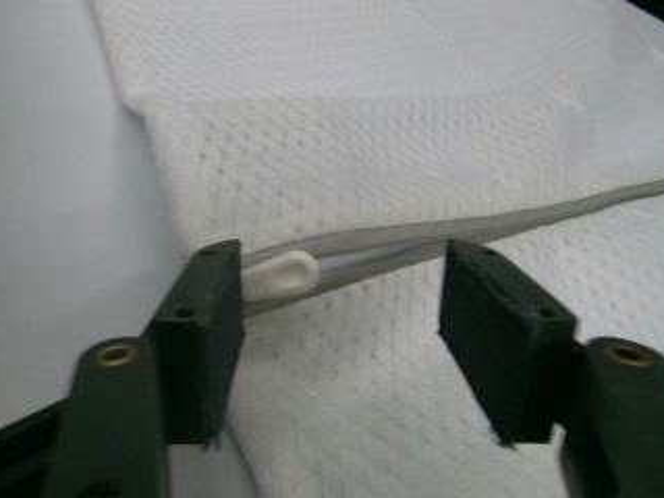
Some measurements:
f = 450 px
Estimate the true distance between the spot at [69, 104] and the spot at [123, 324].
Around 10.0 cm.

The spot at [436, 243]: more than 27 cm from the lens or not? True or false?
False.

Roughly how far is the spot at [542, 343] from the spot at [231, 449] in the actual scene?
Around 7.4 cm.

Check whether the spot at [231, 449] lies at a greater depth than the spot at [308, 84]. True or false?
False.

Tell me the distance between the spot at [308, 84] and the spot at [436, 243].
Around 10.6 cm.

